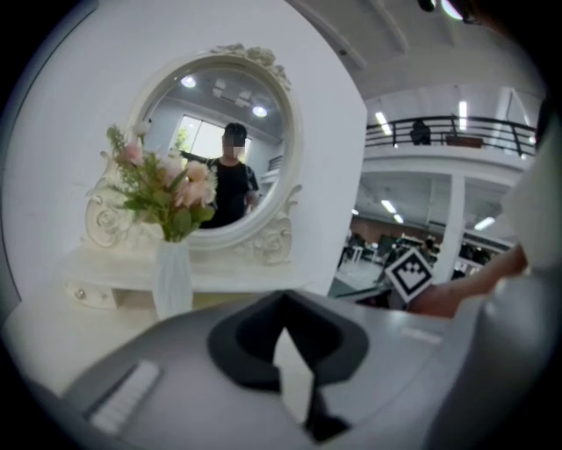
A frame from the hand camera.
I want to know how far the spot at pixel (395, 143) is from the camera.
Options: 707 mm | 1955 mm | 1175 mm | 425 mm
1955 mm
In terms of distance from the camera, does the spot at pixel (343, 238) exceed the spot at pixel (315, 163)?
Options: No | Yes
Yes
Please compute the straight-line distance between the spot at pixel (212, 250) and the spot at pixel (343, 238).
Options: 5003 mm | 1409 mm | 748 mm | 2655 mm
748 mm
